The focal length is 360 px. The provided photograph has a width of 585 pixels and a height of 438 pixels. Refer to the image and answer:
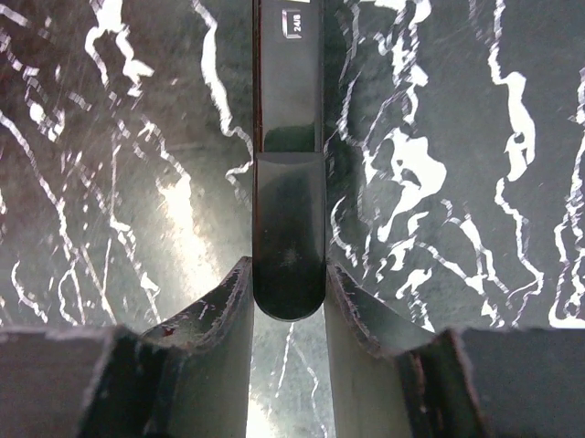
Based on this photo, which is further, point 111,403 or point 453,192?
point 453,192

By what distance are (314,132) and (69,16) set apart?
0.438ft

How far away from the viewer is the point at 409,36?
16.6cm

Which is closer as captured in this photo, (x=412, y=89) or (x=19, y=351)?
(x=19, y=351)

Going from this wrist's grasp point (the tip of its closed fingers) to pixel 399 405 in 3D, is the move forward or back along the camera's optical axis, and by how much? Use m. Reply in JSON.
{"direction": "back", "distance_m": 0.109}

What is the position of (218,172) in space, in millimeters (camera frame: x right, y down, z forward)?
(-41, -26, 187)

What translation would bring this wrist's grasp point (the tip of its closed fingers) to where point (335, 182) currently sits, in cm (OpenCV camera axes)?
(2.3, -4.1, 3.9)

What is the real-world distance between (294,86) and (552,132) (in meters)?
0.138

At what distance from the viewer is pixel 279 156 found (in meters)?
0.133

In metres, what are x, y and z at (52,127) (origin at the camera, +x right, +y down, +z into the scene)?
(-0.125, -0.049, 0.181)

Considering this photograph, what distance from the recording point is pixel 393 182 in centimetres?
18.7

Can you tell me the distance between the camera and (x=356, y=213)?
0.633 ft

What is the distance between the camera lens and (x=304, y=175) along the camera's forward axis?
0.133 meters

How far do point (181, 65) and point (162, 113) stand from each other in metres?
0.025

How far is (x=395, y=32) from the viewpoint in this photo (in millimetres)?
166

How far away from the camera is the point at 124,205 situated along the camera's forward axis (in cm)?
19.3

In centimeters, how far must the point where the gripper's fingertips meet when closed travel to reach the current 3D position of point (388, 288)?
8.1

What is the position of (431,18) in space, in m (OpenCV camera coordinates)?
(0.063, -0.095, 0.164)

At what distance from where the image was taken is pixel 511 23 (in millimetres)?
164

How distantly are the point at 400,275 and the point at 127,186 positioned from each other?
15.8 cm

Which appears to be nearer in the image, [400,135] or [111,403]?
[111,403]

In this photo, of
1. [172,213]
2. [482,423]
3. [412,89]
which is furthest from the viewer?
[172,213]

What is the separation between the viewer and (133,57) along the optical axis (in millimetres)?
171

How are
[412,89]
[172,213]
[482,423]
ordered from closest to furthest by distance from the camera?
1. [482,423]
2. [412,89]
3. [172,213]

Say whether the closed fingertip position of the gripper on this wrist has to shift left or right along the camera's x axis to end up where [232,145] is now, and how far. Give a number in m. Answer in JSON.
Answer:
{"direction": "left", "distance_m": 0.031}

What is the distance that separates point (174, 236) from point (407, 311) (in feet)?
0.463

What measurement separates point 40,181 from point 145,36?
0.096m
